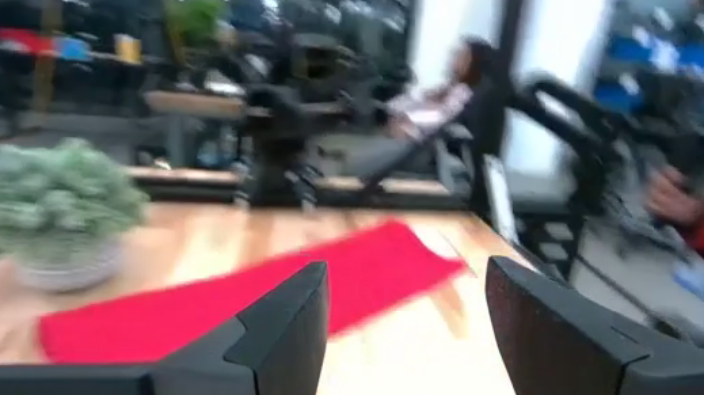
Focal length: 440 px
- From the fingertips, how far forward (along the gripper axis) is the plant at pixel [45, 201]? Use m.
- 0.258 meters
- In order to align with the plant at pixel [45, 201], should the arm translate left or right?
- left
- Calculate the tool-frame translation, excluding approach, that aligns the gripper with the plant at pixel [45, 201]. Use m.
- left: 0.289 meters, then down: 0.074 meters
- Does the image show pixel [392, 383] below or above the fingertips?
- below
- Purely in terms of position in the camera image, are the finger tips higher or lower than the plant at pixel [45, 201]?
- lower
